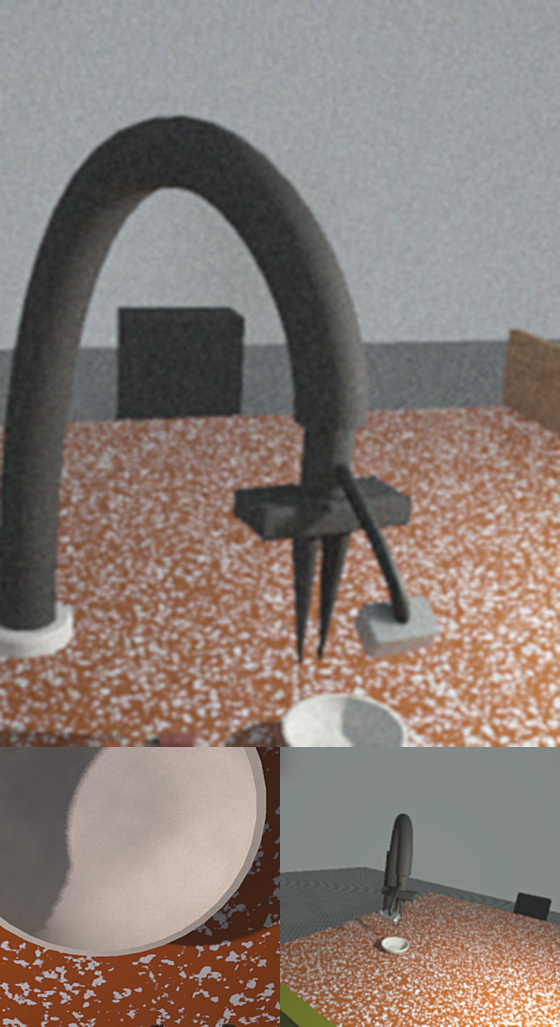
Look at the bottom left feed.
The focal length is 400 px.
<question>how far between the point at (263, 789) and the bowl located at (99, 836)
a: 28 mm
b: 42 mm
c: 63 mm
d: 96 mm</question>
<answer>c</answer>
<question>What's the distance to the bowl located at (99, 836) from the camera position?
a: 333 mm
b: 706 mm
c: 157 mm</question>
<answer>c</answer>
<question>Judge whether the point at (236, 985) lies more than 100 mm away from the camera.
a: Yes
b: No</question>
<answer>a</answer>
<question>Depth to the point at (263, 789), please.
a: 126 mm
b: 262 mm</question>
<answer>a</answer>
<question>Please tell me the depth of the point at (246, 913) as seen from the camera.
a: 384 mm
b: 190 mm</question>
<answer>b</answer>
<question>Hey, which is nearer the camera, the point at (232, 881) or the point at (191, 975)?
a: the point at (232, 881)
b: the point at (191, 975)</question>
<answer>a</answer>
